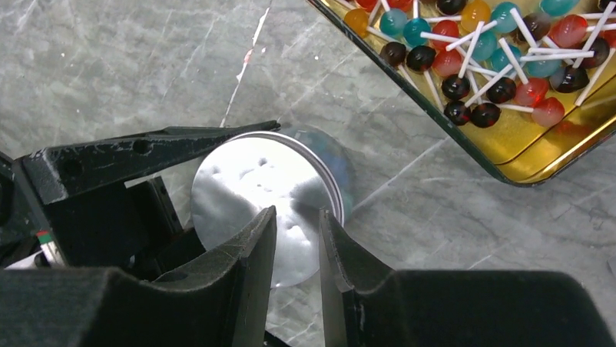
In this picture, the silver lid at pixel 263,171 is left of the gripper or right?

Going by the photo, left.

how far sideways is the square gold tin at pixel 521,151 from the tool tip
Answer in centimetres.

12.5 cm to the right to line up with the square gold tin at pixel 521,151.

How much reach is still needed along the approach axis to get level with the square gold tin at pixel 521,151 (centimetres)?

About 4.8 cm along the axis.

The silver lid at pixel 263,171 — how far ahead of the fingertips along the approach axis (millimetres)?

About 25 mm, forward only.

